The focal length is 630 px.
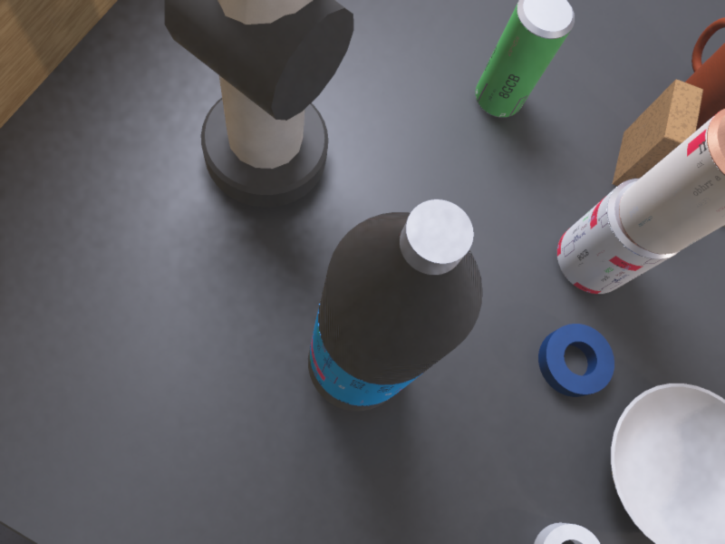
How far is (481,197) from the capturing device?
0.635 meters

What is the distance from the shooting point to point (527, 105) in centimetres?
67.8

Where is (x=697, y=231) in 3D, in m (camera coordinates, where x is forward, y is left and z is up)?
(0.463, -0.248, 0.030)

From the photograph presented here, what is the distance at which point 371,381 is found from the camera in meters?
0.397

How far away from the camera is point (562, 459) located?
0.561 m

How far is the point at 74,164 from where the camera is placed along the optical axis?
0.591m

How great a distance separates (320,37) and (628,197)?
0.905ft

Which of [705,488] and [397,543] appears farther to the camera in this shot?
[705,488]

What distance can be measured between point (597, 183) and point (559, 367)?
0.213 metres

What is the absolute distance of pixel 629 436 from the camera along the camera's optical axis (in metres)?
0.566

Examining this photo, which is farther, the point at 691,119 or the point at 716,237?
the point at 716,237

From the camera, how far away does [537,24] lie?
0.544 m

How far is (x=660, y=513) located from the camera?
0.551 metres

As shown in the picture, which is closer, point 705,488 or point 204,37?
point 204,37

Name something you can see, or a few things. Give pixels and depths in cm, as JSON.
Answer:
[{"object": "bottle", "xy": [393, 304], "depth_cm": 30.5}, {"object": "bowl", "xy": [672, 464], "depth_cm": 56.8}, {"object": "can", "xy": [523, 54], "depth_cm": 57.2}]

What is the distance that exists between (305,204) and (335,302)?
0.290m

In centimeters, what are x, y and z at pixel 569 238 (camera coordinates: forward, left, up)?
(59.6, -19.7, 3.2)

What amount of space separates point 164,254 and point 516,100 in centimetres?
37.8
